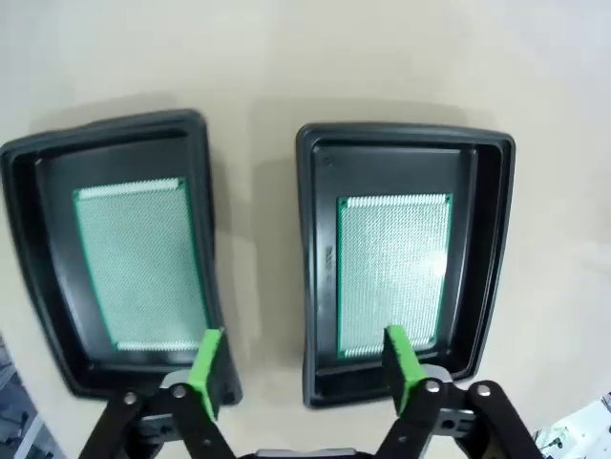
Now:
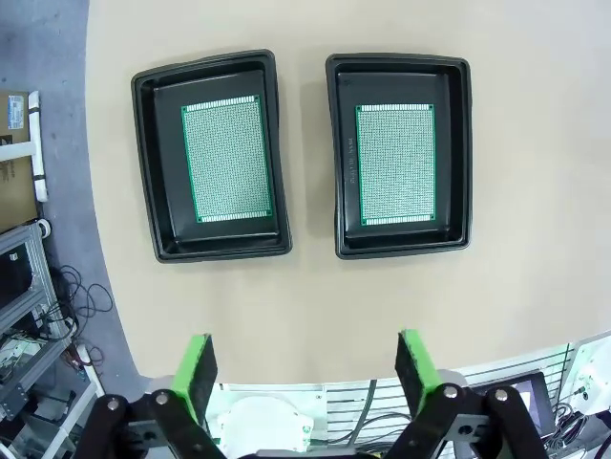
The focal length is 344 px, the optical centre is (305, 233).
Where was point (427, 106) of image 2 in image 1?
[443, 198]
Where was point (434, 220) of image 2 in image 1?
[434, 343]
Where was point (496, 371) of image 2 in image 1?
hidden
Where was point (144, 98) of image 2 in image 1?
[20, 177]
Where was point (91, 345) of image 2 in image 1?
hidden
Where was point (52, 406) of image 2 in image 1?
[8, 426]
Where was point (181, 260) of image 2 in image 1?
[100, 399]
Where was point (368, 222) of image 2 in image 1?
[346, 353]
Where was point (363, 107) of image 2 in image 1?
[350, 201]
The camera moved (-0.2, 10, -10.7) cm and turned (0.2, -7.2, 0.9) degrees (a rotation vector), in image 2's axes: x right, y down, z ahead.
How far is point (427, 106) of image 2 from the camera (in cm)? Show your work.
In image 1: (443, 198)
Lens distortion: too large to triangulate
Depth ~ 31.2 cm
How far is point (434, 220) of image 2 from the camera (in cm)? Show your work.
In image 1: (434, 343)
Lens distortion: too large to triangulate
Depth ~ 34.6 cm
